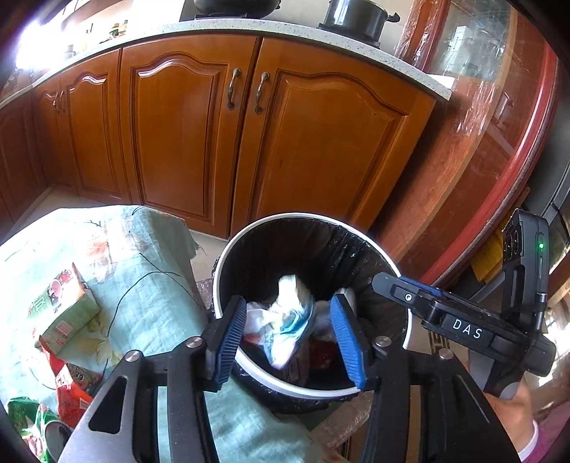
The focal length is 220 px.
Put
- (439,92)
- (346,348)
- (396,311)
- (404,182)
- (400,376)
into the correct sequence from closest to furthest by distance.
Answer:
(400,376) → (346,348) → (396,311) → (439,92) → (404,182)

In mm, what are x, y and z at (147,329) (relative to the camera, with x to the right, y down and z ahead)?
(-112, 67, 140)

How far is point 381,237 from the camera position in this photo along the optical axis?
74.0cm

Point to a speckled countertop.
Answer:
(221, 26)

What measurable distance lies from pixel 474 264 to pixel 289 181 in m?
0.920

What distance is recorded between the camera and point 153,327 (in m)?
0.144

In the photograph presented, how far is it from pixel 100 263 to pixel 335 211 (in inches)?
21.05

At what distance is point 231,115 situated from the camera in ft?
1.365

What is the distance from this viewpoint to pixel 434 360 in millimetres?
62

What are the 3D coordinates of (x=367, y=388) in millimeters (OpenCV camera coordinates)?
(26, 48, 60)

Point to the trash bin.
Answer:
(313,306)

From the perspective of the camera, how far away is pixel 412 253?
0.551 metres

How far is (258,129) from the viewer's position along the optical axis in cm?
43.7

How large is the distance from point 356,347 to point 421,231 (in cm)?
57.0

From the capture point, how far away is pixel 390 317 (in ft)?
0.711

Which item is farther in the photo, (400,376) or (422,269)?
(422,269)

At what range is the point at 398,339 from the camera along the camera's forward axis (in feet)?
0.655

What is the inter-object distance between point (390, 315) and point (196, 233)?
2.140 feet

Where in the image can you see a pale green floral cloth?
(149, 270)

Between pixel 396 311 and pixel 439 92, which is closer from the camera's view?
pixel 396 311
